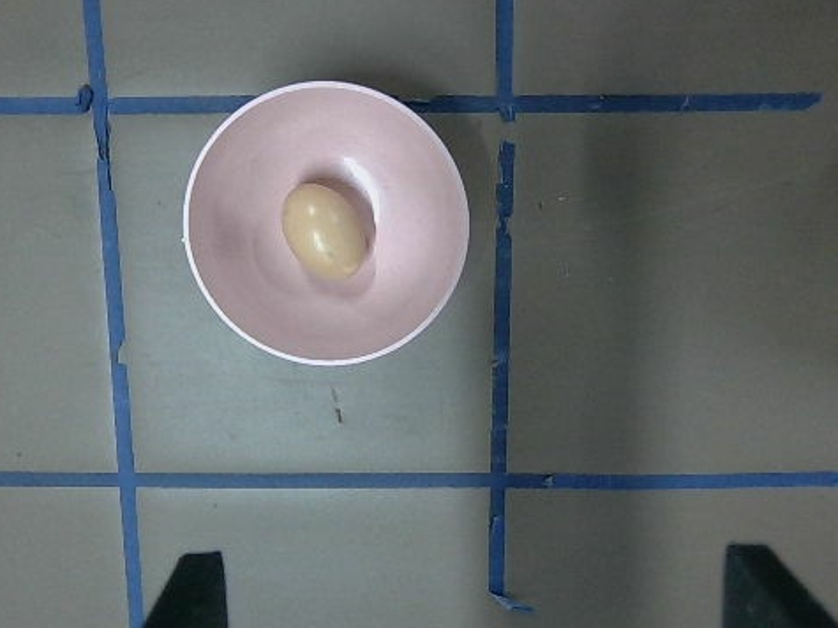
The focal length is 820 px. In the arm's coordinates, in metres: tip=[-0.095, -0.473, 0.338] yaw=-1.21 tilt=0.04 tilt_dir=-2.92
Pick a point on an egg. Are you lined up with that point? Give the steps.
Egg: at (323, 231)
Where the gripper would land: (435, 309)
Gap right in the image ≈ -0.061 m
Gap up in the image ≈ 0.040 m
Image right, in the arm's axes = (cos(yaw), sin(yaw)) = (cos(-1.21), sin(-1.21)) = (0.353, -0.936)
Image up, in the arm's axes = (-sin(yaw), cos(yaw)) = (0.936, 0.353)
Move = gap right × image right + gap up × image up = -0.061 × (0.353, -0.936) + 0.040 × (0.936, 0.353) = (0.016, 0.071) m
New position = tip + move = (-0.095, -0.473) + (0.016, 0.071) = (-0.079, -0.402) m
Length of the move = √(0.016² + 0.071²) = 0.073 m
Lined up (within 0.02 m)? 0.073 ≥ 0.02, so no
